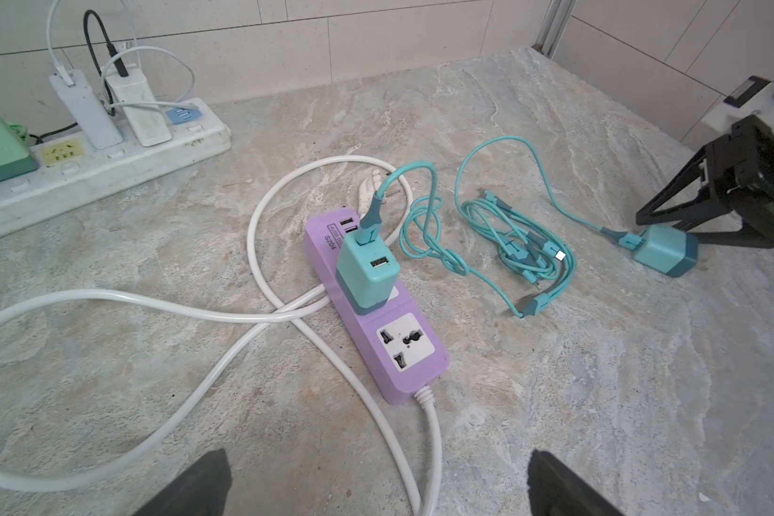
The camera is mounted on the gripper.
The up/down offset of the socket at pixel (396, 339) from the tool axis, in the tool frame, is 5.0 centimetres down.
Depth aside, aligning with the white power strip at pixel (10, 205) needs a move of 33.5 centimetres left and 2.0 centimetres up.
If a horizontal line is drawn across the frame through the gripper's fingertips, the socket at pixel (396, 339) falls above it.
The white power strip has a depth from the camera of 29.2 centimetres.
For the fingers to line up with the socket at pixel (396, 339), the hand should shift 1.7 centimetres right.
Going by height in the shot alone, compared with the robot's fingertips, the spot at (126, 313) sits higher.
